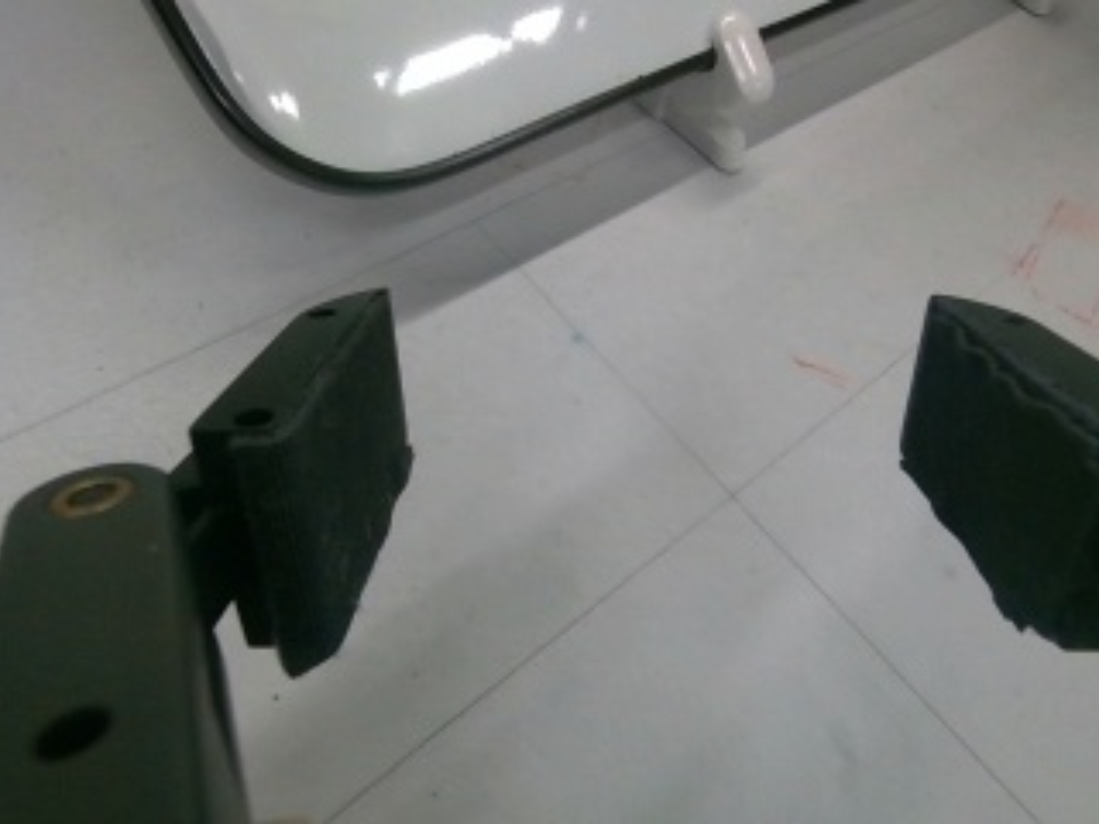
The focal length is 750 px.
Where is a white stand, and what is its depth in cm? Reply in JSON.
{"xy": [698, 104], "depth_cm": 19.7}
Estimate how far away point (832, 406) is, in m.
0.171
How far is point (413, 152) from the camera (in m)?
0.147
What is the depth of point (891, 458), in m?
0.166
